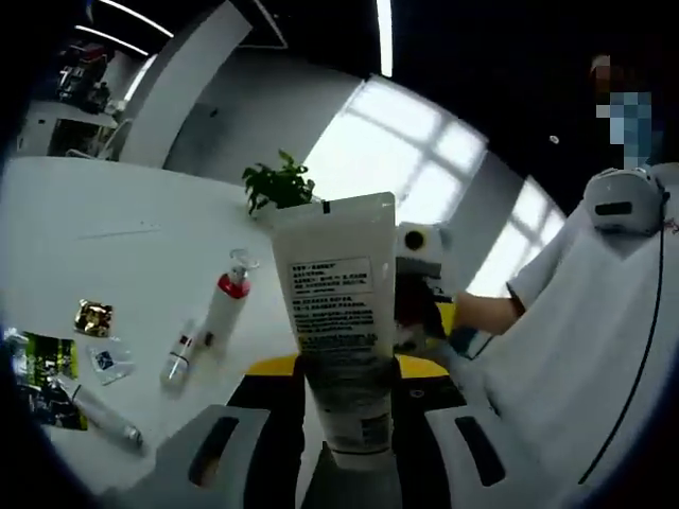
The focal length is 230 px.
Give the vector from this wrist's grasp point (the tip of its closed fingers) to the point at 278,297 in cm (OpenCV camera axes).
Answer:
(-16.3, 5.8, 42.1)

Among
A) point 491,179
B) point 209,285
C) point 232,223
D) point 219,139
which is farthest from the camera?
point 219,139

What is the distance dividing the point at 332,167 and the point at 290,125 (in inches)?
30.98

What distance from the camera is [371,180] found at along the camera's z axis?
2.450 meters

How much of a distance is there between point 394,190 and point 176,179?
215.1 cm

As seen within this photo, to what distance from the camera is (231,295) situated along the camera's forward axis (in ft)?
0.808

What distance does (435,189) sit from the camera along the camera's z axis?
2.366 metres

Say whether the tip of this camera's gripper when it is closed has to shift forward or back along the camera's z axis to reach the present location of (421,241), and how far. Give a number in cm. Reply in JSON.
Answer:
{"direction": "forward", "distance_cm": 14.3}

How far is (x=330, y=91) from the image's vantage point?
2.283 m

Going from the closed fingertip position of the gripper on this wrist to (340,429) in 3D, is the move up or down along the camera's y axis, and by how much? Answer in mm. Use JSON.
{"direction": "down", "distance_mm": 54}

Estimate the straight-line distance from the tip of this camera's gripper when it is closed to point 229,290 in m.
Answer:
0.183

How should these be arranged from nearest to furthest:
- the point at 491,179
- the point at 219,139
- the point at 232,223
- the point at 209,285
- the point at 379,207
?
the point at 379,207, the point at 209,285, the point at 232,223, the point at 491,179, the point at 219,139

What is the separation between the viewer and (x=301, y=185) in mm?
1043

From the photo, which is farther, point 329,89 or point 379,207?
point 329,89

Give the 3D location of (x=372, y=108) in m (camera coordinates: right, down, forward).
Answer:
(0.351, -1.772, 2.307)

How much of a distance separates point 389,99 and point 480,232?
1.961 metres

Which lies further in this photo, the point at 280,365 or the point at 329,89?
the point at 329,89

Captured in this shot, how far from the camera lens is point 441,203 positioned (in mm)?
2377

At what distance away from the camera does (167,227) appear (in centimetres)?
47.3

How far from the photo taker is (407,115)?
2266mm

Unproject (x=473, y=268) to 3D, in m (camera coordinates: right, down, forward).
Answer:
(1.550, 0.173, 2.368)

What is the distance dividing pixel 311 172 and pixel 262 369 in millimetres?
2656

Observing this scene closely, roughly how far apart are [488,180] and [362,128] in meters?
1.645

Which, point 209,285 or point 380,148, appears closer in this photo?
point 209,285

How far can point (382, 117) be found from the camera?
2312mm

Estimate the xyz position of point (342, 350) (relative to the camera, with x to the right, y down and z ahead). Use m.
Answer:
(-0.001, 0.044, 0.097)

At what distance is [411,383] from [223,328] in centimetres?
26.7
